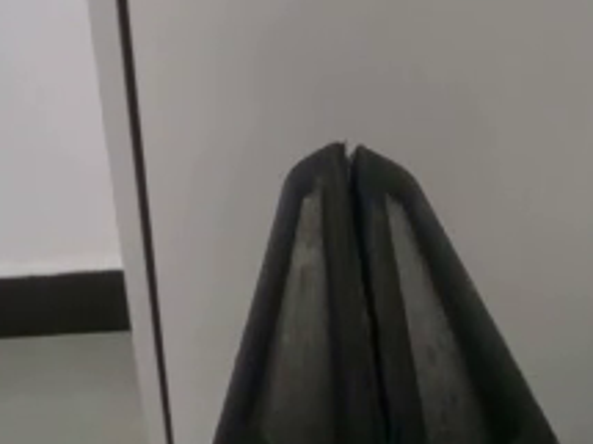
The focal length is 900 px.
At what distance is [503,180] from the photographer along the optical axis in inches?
12.88

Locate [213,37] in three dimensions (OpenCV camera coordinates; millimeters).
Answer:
(-25, -55, 271)

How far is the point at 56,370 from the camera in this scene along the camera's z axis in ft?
2.330

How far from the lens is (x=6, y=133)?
1.994 ft

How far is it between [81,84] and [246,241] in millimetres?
299

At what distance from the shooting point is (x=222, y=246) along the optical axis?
330 millimetres

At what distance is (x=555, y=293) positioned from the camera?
1.231ft

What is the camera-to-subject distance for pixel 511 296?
0.371m

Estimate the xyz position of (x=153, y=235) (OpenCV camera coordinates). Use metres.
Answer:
(-0.051, 0.005, 0.321)

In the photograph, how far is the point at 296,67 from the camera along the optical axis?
0.282 metres

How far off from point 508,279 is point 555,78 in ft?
0.312

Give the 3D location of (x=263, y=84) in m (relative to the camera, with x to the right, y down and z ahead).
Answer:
(-0.010, -0.043, 0.284)

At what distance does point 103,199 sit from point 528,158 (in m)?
0.397

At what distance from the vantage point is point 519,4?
0.912 ft

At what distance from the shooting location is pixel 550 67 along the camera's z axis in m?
0.296
